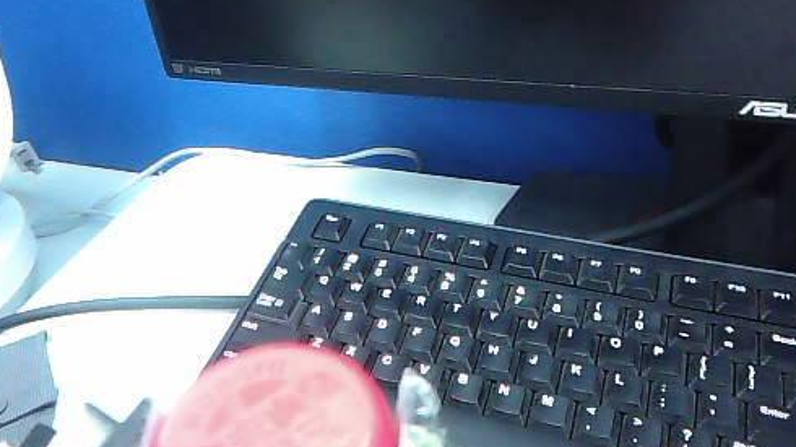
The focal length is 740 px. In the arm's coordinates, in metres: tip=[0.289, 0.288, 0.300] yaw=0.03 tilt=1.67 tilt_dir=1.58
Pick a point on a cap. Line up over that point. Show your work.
Cap: at (272, 426)
Spot straight below the gripper: (280, 408)
Gap right in the picture ≈ -0.001 m
Gap up in the picture ≈ -0.003 m
Picture right, in the arm's axes = (cos(yaw), sin(yaw)) = (cos(0.03), sin(0.03)) = (1.000, 0.030)
Picture up, in the arm's axes = (-sin(yaw), cos(yaw)) = (-0.030, 1.000)
Move = gap right · picture right + gap up · picture up = -0.001 · (1.000, 0.030) + (-0.003) · (-0.030, 1.000) = (-0.001, -0.003) m
New position = tip + move = (0.289, 0.288) + (-0.001, -0.003) = (0.288, 0.285) m
Distance to move = √((-0.001)² + (-0.003)²) = 0.003 m
Lined up already (within 0.02 m)? 0.003 < 0.02, so yes
